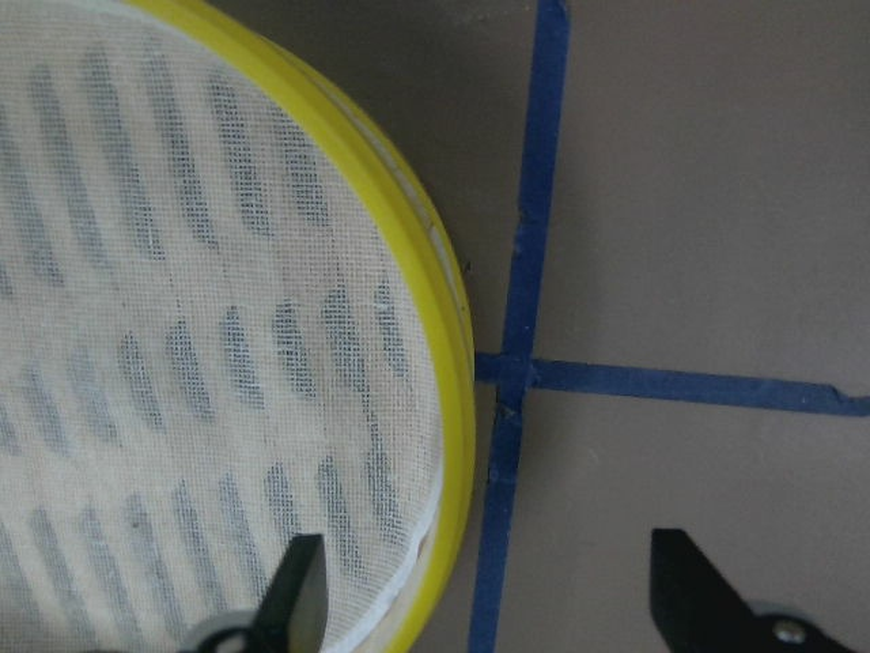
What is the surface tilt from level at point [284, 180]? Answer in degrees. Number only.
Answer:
9
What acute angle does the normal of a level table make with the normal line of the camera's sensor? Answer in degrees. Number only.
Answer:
15
